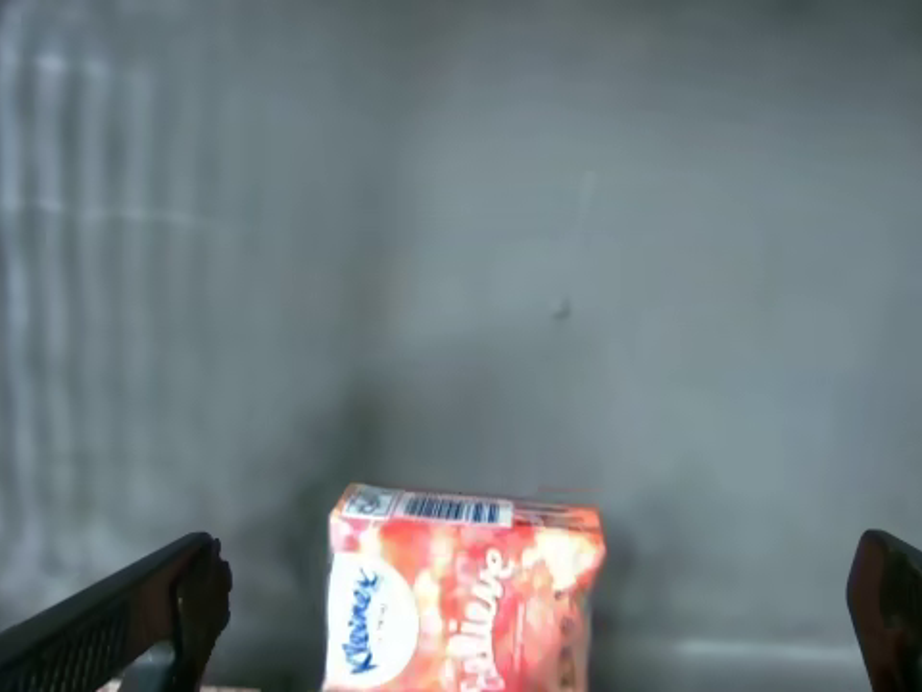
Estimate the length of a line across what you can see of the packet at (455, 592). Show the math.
True size ≈ 6.7 cm
Opposite edges: (329, 587), (587, 599)
Apparent size = √((587 − 329)² + (599 − 587)²) = 258 px
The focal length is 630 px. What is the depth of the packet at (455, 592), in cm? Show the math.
Distance from the camera = focal length × true size / apparent size = 630 × 6.7 / 258 = 16.4 cm
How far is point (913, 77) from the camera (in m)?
0.176
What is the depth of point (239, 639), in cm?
19.5
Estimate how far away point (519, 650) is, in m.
0.161
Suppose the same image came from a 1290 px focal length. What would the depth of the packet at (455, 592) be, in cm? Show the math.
Distance from the camera = focal length × true size / apparent size = 1290 × 6.7 / 258 = 33.5 cm
